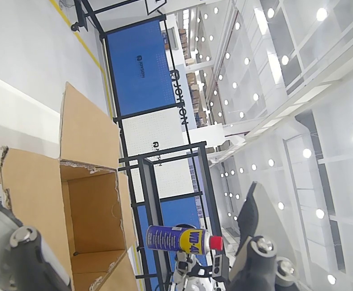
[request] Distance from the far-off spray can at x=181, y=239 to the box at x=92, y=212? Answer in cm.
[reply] Around 26.3 centimeters.
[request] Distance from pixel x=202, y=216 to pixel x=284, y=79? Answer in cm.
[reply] Around 344.3 centimeters.
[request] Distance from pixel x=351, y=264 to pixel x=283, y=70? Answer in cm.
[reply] Around 399.8 centimeters.
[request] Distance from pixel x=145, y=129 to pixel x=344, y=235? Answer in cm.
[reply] Around 423.3 centimeters.
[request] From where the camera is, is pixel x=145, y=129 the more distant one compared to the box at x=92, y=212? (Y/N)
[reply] Y.
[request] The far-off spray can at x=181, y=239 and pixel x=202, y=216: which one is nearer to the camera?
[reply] The far-off spray can at x=181, y=239.
